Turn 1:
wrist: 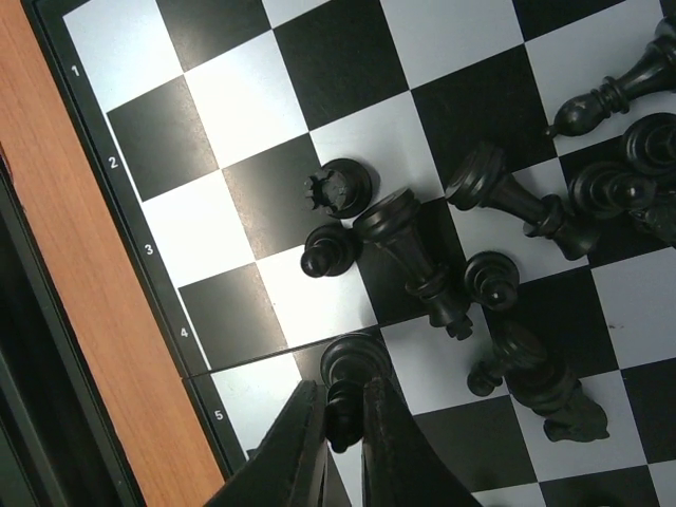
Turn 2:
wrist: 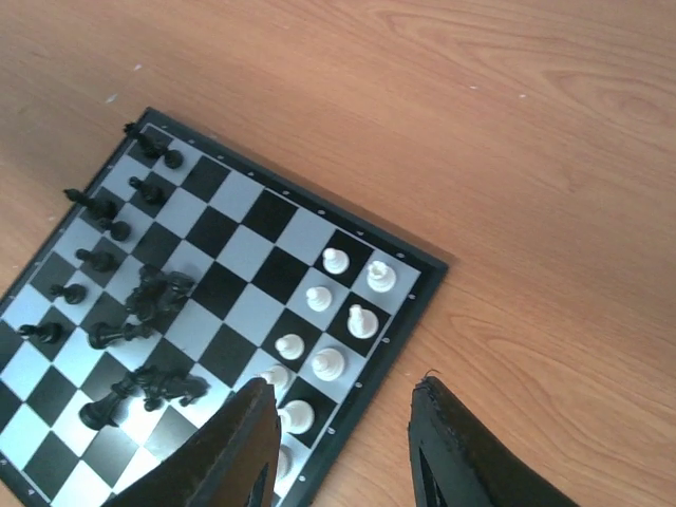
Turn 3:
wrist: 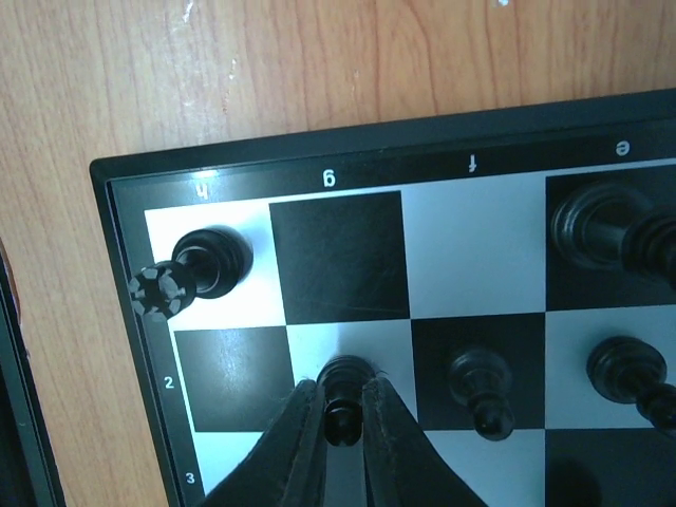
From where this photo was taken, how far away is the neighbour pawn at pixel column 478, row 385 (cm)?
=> Measured from the camera, the neighbour pawn at pixel column 478, row 385 is 9.1 centimetres away.
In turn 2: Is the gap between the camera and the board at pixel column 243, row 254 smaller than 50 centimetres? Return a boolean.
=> true
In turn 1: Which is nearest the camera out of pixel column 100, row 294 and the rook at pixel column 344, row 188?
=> Between the rook at pixel column 344, row 188 and pixel column 100, row 294, the nearer to the camera turns out to be the rook at pixel column 344, row 188.
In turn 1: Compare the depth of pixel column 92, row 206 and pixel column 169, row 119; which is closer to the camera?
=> Depth-wise, of pixel column 92, row 206 and pixel column 169, row 119, the nearer is pixel column 169, row 119.
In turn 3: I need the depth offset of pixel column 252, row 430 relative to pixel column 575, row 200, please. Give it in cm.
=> Measured from the camera, pixel column 252, row 430 sits behind pixel column 575, row 200 by 2.9 centimetres.
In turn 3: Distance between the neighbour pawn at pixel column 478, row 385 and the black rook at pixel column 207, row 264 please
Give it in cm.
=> The vector from the neighbour pawn at pixel column 478, row 385 to the black rook at pixel column 207, row 264 has a length of 6.6 centimetres.
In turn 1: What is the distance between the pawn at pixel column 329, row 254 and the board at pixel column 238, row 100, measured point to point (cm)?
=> The estimated distance from the board at pixel column 238, row 100 to the pawn at pixel column 329, row 254 is 5.7 centimetres.
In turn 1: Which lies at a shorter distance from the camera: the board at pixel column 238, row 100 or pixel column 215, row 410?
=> Between pixel column 215, row 410 and the board at pixel column 238, row 100, the nearer to the camera turns out to be the board at pixel column 238, row 100.
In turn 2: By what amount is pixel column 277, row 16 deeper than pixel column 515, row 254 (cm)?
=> Seen from the camera, pixel column 277, row 16 lies further off than pixel column 515, row 254 by about 10.1 centimetres.
